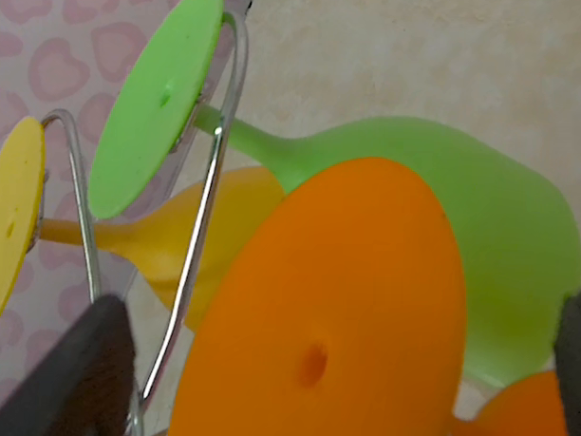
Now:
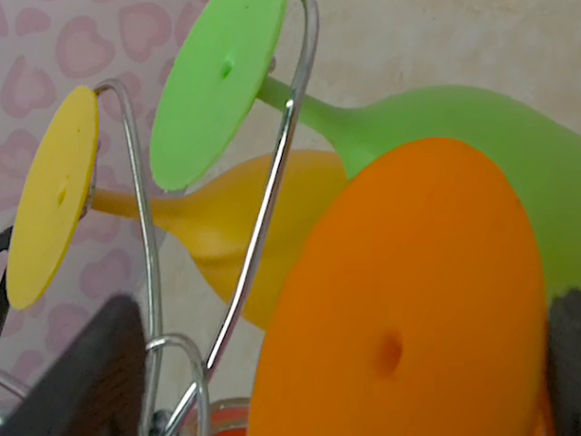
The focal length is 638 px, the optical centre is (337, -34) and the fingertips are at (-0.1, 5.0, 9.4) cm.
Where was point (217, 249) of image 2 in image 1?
[170, 272]
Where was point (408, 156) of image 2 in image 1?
[338, 176]
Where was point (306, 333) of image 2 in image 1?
[232, 350]
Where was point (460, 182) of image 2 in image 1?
[387, 200]
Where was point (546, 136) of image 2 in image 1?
[476, 154]
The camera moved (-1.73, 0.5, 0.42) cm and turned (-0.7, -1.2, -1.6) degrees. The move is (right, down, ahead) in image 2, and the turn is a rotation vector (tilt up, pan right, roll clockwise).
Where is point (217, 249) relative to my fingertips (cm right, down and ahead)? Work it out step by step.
Same point in image 1: (170, 272)
Lens distortion: small
Corrected for the turn = (170, 272) rotated by (0.7, 1.2, 1.6) degrees = (177, 256)
Parallax in x = 177 − 217 = -40 px
Pixels from centre = 177 − 337 = -160 px
Depth = (focal length × move right − pixels from centre × move ahead) / parallax = (638 × (-1.73) − (-160) × 0.42) / (-40) = (-1103.74 − (-67.2)) / (-40) = -1036.54 / (-40) = 25.9 cm
Right of the camera ≈ -4.8 cm
Down from the camera ≈ 10.7 cm
Offset = (right, down, depth) − fingertips = (-4.8, 10.7, 25.9) − (-0.1, 5.0, 9.4) = (-4.7, 5.7, 16.5) cm
Between the fingers? no
